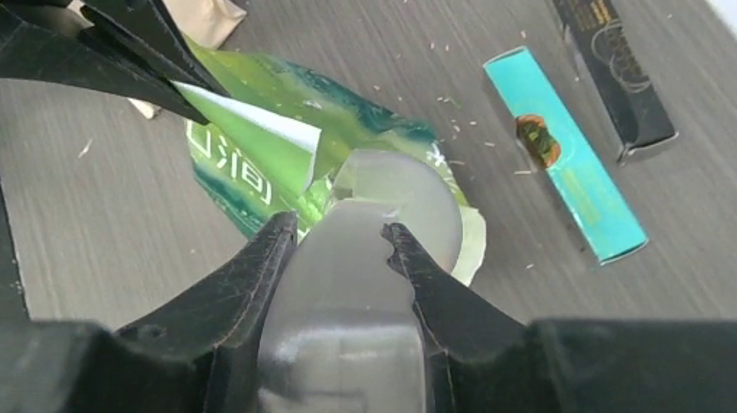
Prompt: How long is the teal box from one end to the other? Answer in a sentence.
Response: I make the teal box about 18.7 centimeters.

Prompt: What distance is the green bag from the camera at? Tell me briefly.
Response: Roughly 26.0 centimeters from the viewpoint.

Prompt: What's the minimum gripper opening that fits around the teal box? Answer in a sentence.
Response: It measures about 3.9 centimeters.

